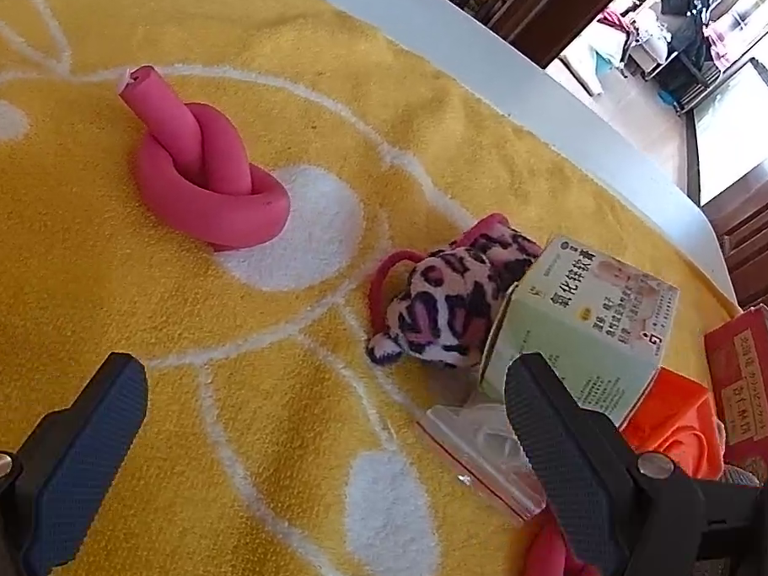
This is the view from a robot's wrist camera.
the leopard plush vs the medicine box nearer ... The medicine box
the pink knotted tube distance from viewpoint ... 17.6 centimeters
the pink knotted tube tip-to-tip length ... 7.0 centimeters
